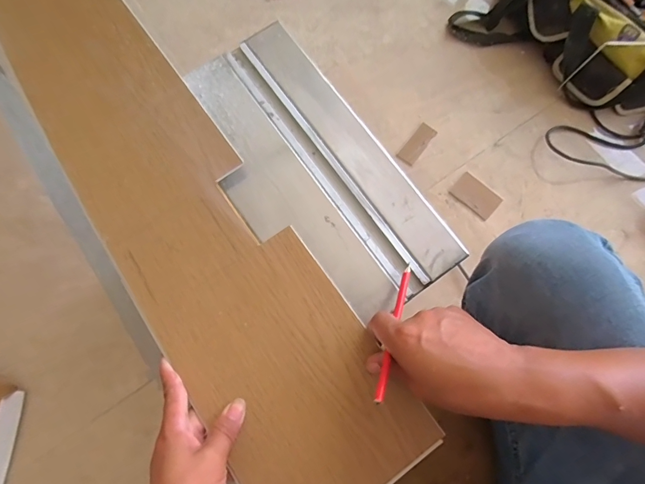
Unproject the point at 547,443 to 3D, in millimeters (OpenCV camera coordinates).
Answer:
(195, 174, 322)

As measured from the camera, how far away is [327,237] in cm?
43.4

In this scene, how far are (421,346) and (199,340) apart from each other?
8.67 inches

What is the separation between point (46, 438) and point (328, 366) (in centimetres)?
57.9

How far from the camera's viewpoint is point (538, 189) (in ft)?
2.447

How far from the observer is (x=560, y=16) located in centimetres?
71.5

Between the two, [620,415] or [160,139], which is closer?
[620,415]

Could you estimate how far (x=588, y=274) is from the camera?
1.026ft

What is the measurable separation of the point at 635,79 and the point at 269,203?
735mm

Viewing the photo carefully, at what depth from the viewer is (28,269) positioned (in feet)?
2.272

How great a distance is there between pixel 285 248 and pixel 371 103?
0.505m

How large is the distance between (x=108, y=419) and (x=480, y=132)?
0.879 meters

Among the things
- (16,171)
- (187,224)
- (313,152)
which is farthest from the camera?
(16,171)

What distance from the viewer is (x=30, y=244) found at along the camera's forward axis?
27.89 inches

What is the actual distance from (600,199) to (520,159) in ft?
0.535

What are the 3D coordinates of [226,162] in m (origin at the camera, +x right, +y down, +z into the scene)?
(-0.112, -0.092, 0.433)

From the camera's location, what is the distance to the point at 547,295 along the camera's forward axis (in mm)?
316

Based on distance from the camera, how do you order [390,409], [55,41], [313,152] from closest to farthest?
[390,409] < [313,152] < [55,41]

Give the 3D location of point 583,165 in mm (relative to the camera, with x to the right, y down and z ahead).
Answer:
(491, -143, 700)

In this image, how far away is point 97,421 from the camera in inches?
25.56

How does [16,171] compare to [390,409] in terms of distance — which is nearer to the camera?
[390,409]

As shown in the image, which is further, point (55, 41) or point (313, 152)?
point (55, 41)

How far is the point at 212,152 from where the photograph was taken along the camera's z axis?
43.6 centimetres
